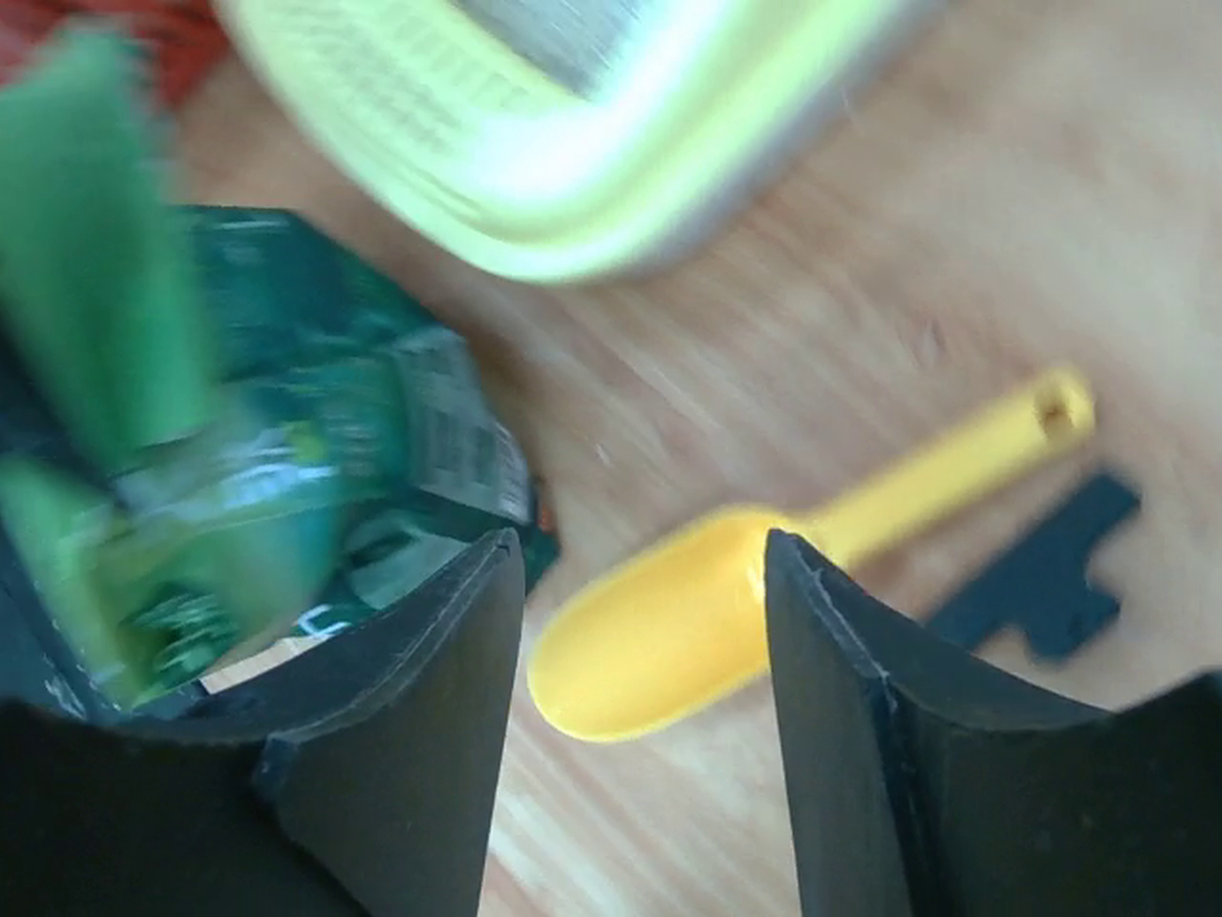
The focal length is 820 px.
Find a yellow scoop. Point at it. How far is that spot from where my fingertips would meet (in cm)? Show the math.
Where the fingertips would meet: at (608, 553), depth ≈ 14.9 cm
Yellow scoop: at (652, 648), depth ≈ 32.0 cm
Ahead = object depth - fingertip depth = 32.0 - 14.9 = 17.1 cm
Right of the fingertips ≈ 1.0 cm
Down from the fingertips ≈ 5.8 cm
Total distance = √(ahead² + right² + down²) = √(17.1² + 1.0² + 5.8²) = 18.1 cm
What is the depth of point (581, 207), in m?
0.283
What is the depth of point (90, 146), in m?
0.223
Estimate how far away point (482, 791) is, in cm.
11.3
